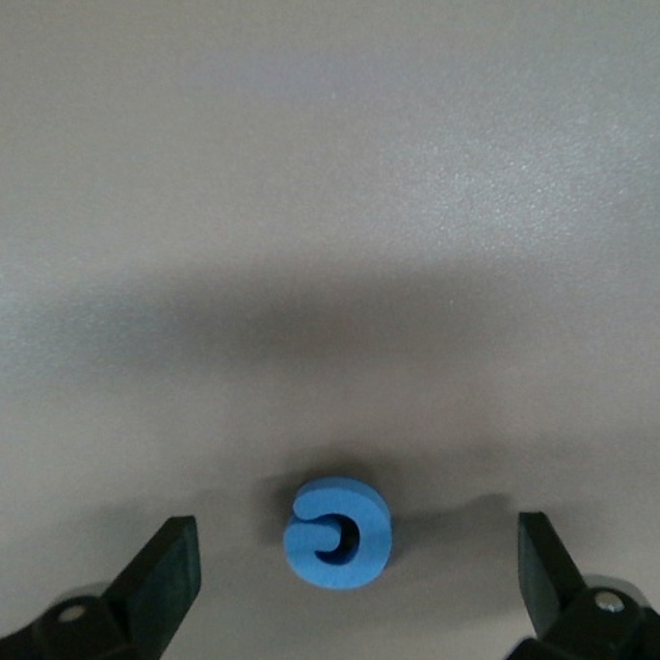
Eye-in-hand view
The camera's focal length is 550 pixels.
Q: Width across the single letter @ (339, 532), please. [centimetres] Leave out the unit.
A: 3.1
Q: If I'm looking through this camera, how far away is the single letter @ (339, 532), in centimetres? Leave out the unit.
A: 15.9
